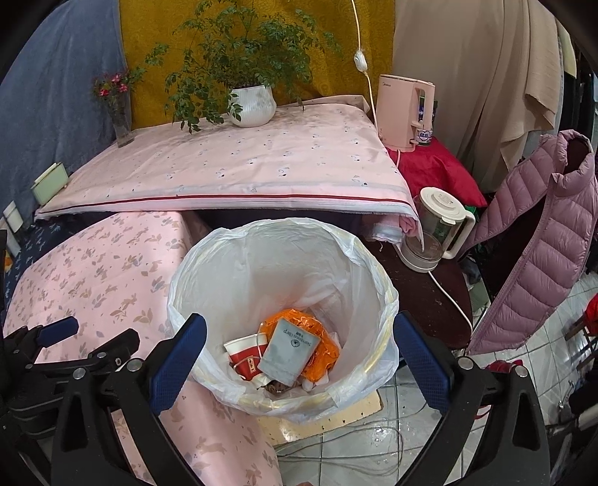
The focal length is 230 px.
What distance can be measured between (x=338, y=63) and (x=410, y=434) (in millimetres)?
1420

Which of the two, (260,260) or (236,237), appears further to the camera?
(260,260)

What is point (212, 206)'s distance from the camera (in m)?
0.376

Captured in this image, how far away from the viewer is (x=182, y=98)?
1.572ft

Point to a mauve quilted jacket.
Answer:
(542, 239)

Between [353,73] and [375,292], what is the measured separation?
31.50 inches

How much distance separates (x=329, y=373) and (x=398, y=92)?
70.7cm

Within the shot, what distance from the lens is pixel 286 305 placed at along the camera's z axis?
435 millimetres

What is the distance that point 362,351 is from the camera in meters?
0.249

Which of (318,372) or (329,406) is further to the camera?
(318,372)

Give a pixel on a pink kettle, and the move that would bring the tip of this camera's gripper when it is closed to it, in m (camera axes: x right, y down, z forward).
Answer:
[405,108], offset (0.303, -0.450, 0.397)

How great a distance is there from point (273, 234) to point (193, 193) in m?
0.174

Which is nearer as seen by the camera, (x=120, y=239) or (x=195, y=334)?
(x=195, y=334)

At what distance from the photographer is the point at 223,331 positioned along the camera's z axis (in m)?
0.330

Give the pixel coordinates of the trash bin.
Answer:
(231, 254)

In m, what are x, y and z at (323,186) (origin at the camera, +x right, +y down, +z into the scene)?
(0.035, -0.102, 0.351)

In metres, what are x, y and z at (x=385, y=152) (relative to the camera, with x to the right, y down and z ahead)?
(0.192, -0.224, 0.468)

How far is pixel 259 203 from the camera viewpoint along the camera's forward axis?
14.38 inches

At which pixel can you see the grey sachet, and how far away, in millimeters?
(289, 349), 338 millimeters

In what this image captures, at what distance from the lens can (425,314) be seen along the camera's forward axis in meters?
0.511

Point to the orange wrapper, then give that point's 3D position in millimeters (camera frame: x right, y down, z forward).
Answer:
(321, 347), at (35, 157, 356)

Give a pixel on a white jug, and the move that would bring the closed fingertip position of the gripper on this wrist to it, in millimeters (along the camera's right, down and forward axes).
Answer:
(435, 228), offset (338, -95, 381)

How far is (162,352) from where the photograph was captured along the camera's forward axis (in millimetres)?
72
